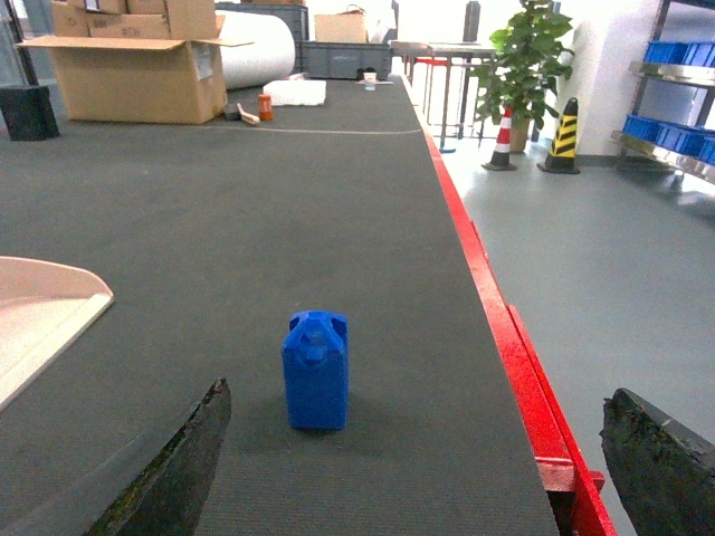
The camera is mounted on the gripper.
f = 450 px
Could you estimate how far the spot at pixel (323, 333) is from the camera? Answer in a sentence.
The spot at pixel (323, 333) has a depth from the camera of 326 mm.

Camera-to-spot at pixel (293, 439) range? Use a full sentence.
The distance from the camera to the spot at pixel (293, 439) comes out to 353 mm.

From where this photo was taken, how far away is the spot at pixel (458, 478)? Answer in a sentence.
The spot at pixel (458, 478) is at a depth of 325 mm.

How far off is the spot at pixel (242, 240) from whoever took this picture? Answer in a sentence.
The spot at pixel (242, 240) is at a depth of 700 mm.

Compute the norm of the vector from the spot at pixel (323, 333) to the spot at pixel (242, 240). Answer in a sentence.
The Euclidean distance from the spot at pixel (323, 333) to the spot at pixel (242, 240) measures 419 mm.

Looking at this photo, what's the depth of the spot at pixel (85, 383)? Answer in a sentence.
Measured from the camera, the spot at pixel (85, 383) is 406 mm away.

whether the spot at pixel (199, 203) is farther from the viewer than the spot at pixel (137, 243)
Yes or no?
yes

